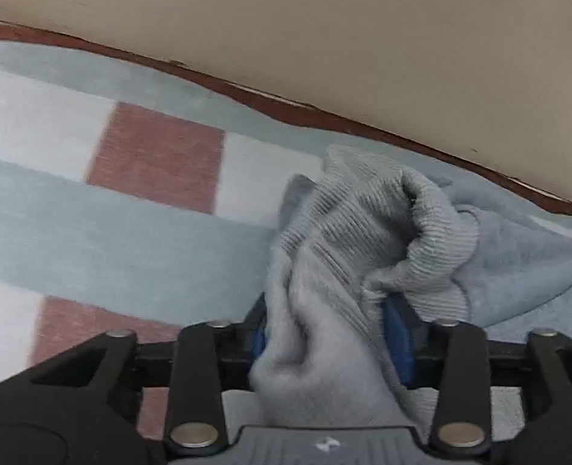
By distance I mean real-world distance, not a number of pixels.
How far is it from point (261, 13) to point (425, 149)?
0.568 feet

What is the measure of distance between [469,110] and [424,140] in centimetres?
4.5

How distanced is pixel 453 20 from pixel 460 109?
77 millimetres

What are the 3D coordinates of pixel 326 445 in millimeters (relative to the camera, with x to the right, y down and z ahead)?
(6, 32, 63)

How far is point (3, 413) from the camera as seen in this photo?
0.206 ft

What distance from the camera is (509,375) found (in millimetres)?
92

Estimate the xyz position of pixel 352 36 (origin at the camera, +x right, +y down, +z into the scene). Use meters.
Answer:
(0.043, -0.131, 0.281)

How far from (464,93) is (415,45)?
59 mm

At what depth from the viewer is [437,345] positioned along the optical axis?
0.359 feet

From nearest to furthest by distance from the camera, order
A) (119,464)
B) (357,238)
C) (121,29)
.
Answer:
(119,464)
(357,238)
(121,29)

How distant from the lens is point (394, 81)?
12.11 inches

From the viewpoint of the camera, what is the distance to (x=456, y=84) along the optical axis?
307 mm

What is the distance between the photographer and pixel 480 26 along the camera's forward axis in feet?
0.884

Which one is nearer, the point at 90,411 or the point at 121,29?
the point at 90,411

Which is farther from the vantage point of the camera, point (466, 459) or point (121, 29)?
point (121, 29)

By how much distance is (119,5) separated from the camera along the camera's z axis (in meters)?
0.258

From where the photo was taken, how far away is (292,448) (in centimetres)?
6.2

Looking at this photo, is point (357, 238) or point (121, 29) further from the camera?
point (121, 29)

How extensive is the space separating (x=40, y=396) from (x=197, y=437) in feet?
0.099

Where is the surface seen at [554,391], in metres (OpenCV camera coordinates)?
(0.049, 0.030, 0.069)

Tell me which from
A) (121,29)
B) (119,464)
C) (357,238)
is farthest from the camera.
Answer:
(121,29)

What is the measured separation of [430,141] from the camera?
1.147 feet

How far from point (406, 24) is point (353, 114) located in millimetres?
84
